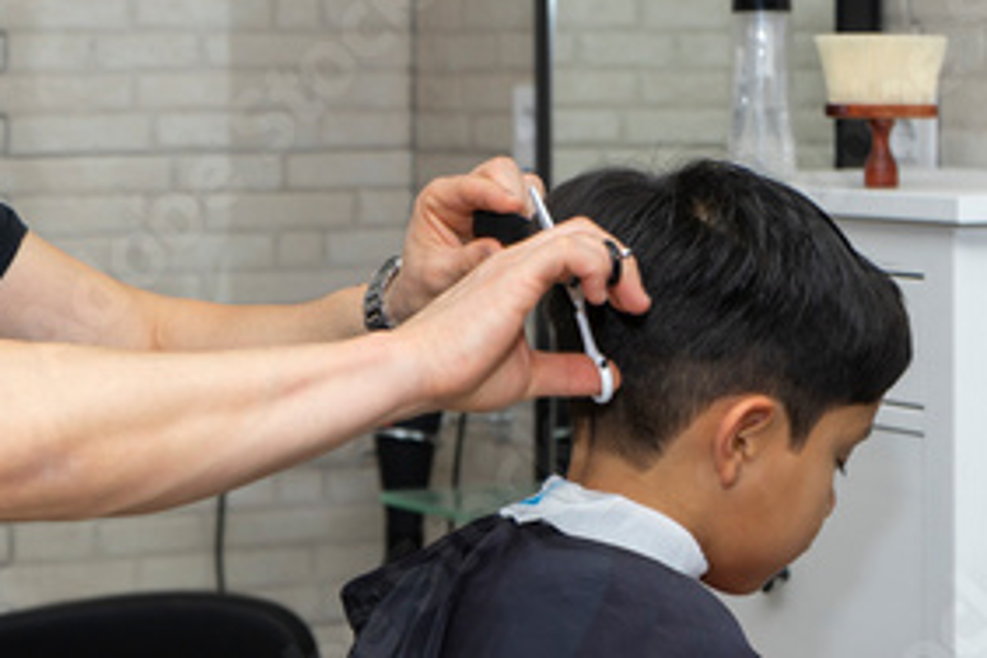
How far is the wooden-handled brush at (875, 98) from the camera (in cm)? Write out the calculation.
Edges: (881, 32), (881, 188)
Real span parallel to the image plane ≈ 21.3 cm
Span in the image = 188 − 32 = 156 px
Focal length ≈ 2190 px
Distance from the camera = focal length × real span / span in the image = 2190 × 21.3 / 156 = 299.0 cm
